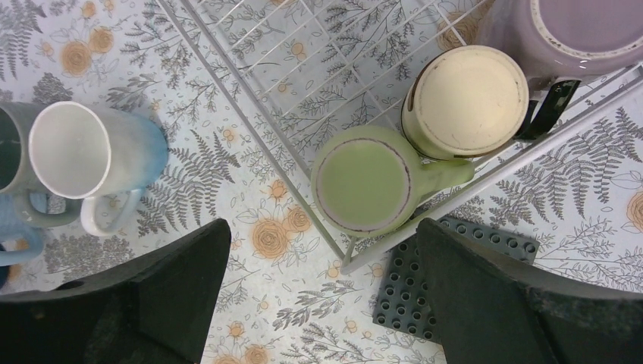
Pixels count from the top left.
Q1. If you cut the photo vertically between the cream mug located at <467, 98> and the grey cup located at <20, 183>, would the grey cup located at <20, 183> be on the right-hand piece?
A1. no

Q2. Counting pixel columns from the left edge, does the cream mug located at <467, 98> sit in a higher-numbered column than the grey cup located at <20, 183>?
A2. yes

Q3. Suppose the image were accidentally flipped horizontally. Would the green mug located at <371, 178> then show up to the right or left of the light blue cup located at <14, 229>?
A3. left

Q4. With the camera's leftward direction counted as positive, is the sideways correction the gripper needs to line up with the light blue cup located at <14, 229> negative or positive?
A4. positive

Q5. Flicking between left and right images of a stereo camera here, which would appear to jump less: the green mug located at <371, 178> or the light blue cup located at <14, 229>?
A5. the light blue cup

